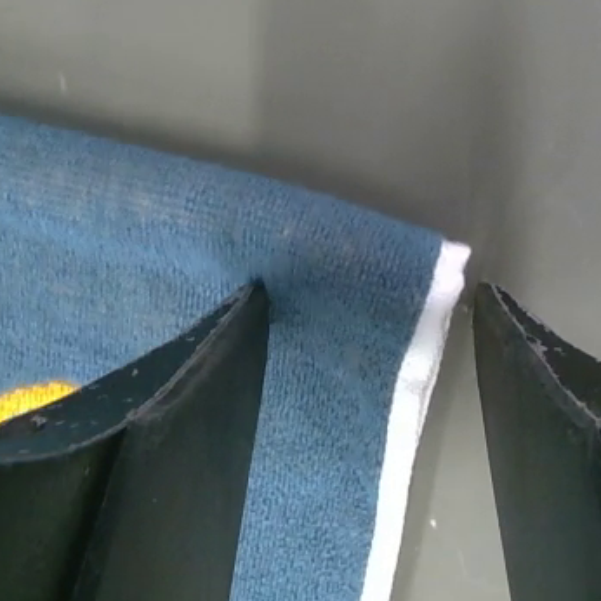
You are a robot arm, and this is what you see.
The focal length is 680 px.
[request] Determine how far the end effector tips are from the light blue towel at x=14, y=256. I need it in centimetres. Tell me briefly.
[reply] Looks like 8 cm.
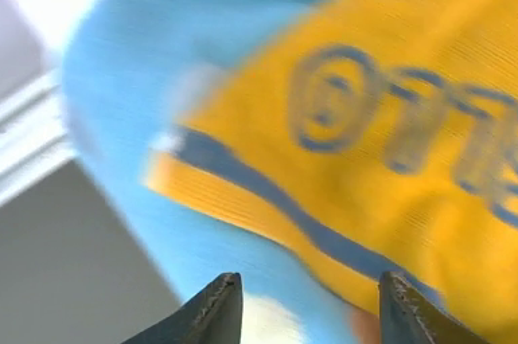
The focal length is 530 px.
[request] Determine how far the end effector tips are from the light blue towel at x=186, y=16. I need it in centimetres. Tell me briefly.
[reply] Looks like 12 cm.
